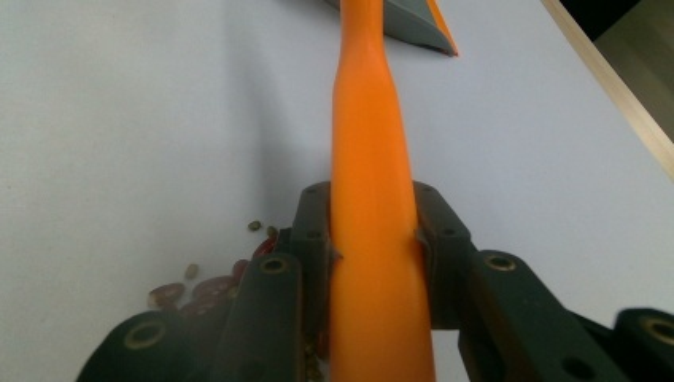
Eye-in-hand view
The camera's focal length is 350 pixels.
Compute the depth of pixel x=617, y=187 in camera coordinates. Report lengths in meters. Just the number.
0.240
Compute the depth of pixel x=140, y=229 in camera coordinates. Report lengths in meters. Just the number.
0.131
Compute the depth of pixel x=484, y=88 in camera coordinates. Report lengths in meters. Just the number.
0.258
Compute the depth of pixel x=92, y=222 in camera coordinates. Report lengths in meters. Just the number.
0.128
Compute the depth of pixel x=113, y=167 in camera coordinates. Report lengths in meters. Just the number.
0.141
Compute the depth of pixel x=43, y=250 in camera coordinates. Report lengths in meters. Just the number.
0.118
